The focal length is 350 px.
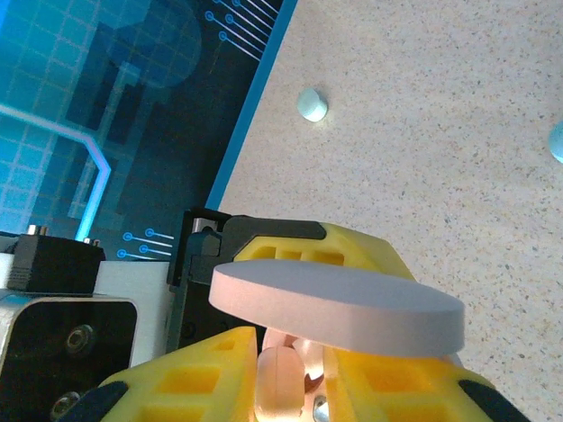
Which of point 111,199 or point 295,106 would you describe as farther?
point 111,199

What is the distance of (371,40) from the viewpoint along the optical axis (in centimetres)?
51.8

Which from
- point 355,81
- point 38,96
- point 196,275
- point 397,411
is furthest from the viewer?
point 38,96

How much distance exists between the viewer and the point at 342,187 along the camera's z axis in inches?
19.01

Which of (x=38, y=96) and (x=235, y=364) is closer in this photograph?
(x=235, y=364)

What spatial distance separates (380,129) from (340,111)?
90 millimetres

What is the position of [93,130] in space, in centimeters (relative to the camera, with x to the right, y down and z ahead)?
(-33.5, -14.4, 62.9)

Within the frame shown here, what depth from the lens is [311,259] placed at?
109 millimetres

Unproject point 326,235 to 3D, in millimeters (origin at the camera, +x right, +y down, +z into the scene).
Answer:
(14, 7, 108)

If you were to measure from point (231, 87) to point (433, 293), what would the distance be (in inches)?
29.50

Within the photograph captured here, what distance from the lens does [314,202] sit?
0.517m

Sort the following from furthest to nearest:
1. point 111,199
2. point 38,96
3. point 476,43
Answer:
1. point 111,199
2. point 38,96
3. point 476,43

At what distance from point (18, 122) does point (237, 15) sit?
451 mm

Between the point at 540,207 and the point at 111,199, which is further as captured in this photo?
the point at 111,199

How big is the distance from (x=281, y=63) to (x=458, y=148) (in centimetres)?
43.1

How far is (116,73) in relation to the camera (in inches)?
24.71

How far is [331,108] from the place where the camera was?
1.787ft

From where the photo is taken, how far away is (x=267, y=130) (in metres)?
0.663

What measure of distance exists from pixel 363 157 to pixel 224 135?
39.7 cm

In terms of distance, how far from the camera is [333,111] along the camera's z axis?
53.9 centimetres

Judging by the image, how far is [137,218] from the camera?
712 millimetres

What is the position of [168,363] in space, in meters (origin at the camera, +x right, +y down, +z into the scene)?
(-0.022, 0.031, 0.070)

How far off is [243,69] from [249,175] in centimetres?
25.8
